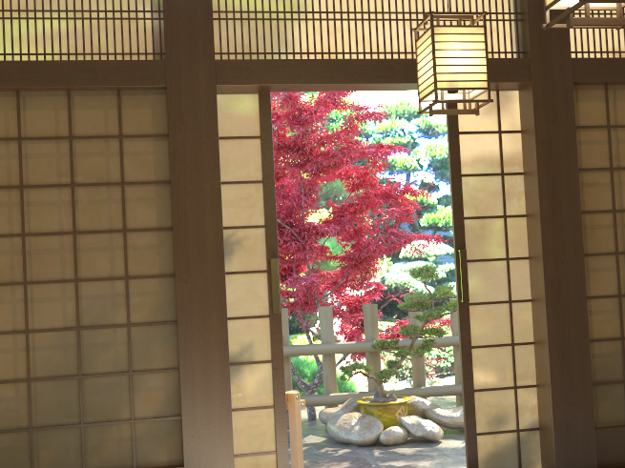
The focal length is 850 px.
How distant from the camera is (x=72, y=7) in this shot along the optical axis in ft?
14.8

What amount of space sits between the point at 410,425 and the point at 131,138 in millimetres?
3154

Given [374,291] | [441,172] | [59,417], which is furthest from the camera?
[441,172]

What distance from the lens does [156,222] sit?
178 inches

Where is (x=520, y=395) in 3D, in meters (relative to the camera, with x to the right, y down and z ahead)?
(1.21, 0.94, 4.91)

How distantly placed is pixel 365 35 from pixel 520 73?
0.91m

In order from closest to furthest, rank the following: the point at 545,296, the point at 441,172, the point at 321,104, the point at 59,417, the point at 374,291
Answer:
the point at 59,417 → the point at 545,296 → the point at 321,104 → the point at 374,291 → the point at 441,172

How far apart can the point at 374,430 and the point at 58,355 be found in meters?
2.76

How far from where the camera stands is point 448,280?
11.2 m

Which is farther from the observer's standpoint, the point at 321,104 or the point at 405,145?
the point at 405,145

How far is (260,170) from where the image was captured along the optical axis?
4.73 meters

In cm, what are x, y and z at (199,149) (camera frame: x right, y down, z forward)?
(-59, -45, 448)

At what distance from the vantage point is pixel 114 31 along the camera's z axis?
14.9ft

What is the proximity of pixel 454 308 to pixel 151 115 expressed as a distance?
3.23m

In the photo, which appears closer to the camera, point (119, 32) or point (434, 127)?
point (119, 32)

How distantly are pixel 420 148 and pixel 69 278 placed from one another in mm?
7502

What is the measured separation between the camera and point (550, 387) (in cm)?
473

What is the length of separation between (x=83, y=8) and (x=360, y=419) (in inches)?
144

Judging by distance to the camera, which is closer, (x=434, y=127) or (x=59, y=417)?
(x=59, y=417)

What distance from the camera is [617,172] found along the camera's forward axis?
497 centimetres

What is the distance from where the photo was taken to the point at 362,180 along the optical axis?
27.2 feet

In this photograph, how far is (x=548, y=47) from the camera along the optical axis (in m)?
4.84

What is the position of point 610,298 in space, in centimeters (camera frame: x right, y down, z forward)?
(174, 38, 492)
